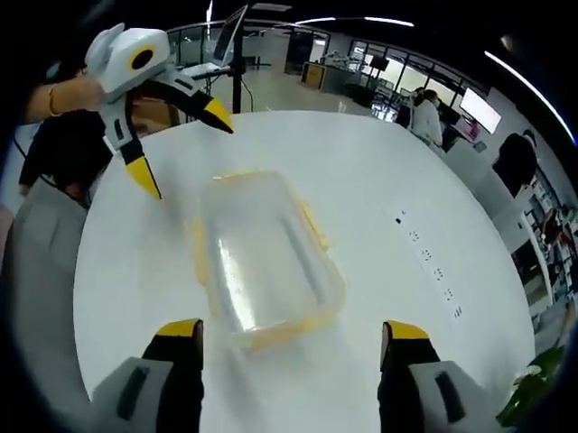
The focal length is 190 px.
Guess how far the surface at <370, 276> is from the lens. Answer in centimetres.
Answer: approximately 23.8 centimetres
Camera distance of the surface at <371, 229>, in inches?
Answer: approximately 11.3 inches
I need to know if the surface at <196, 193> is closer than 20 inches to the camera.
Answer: yes
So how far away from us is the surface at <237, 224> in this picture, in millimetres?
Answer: approximately 257 millimetres
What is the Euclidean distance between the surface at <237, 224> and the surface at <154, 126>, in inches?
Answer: approximately 36.6 inches
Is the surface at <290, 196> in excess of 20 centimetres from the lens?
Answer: yes
